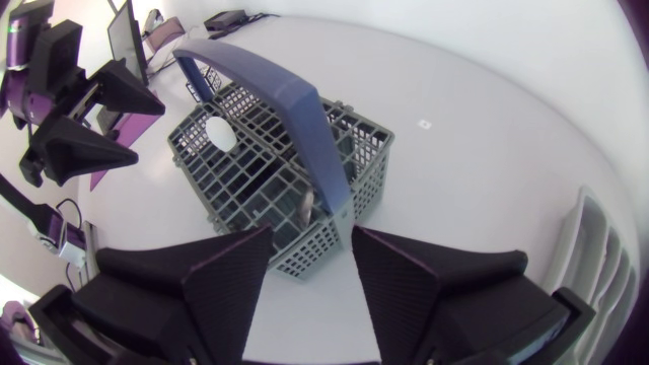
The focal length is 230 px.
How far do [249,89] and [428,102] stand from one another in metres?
0.344

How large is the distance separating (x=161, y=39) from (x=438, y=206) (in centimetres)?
239.8

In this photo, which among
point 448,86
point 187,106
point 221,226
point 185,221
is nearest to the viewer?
point 221,226

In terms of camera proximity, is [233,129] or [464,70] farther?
[464,70]

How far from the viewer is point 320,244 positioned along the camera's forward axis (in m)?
0.178

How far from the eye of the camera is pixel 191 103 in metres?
0.508

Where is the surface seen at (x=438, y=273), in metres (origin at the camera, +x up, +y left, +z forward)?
(-0.028, -0.034, 0.052)

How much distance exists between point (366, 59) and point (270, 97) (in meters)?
0.439

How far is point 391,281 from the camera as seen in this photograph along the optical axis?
8.0 centimetres

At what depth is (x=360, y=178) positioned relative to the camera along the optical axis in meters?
0.161

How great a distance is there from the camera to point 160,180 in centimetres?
38.0

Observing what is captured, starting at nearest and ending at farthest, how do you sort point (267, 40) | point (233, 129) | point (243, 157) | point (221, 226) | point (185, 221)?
point (221, 226) → point (243, 157) → point (233, 129) → point (185, 221) → point (267, 40)

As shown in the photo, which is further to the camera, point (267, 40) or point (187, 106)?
point (267, 40)

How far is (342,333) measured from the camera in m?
0.199

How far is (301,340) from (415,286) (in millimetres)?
208

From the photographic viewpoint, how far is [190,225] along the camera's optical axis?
31.1 centimetres

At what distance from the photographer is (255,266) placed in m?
0.099

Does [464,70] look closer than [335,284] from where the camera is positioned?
No

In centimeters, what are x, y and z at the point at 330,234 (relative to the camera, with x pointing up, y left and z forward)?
(-4.9, -1.2, 17.4)

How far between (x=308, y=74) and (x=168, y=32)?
206.1 cm

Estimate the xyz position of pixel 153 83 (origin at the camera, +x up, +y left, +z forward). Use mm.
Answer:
(347, 642, 704)

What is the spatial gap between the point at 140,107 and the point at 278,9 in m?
0.811

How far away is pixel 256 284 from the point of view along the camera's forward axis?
0.330 ft
